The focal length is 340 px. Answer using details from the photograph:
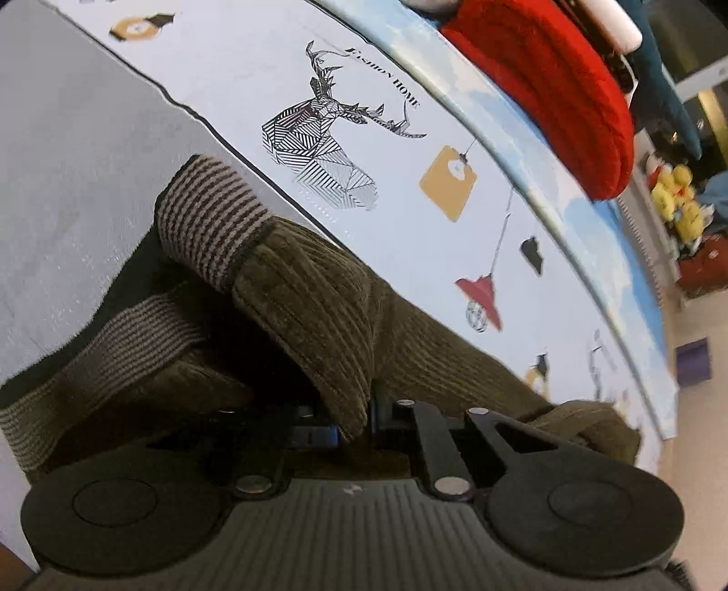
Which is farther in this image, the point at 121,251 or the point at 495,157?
the point at 495,157

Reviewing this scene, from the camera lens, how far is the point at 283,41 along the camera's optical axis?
1.005 ft

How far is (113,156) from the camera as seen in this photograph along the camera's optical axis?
0.606 ft

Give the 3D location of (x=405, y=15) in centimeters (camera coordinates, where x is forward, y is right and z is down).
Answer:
(48.8, 9.9, -57.3)

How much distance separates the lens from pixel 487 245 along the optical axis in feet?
1.244

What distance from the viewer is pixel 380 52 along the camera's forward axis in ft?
1.308

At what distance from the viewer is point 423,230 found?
0.324 meters

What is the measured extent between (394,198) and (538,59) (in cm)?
55.2

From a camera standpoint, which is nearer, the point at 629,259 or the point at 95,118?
the point at 95,118

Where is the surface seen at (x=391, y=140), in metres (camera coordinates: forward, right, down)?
(0.341, 0.039, -0.178)

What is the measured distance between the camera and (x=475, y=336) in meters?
0.324

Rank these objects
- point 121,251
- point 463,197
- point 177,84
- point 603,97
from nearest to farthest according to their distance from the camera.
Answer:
point 121,251, point 177,84, point 463,197, point 603,97

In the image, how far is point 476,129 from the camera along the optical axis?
17.84 inches

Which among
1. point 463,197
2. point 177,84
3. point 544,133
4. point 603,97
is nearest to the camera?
point 177,84

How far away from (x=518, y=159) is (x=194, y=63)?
51.5 cm

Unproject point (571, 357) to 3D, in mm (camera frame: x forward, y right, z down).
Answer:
(437, 328, 81)

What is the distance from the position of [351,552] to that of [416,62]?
570 millimetres

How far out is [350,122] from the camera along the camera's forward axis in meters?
0.316

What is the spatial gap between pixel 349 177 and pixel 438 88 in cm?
28.3

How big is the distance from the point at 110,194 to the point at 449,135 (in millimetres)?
405

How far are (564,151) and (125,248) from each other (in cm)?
84.0

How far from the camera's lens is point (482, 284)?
35.2cm

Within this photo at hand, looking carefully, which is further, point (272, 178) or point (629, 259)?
point (629, 259)
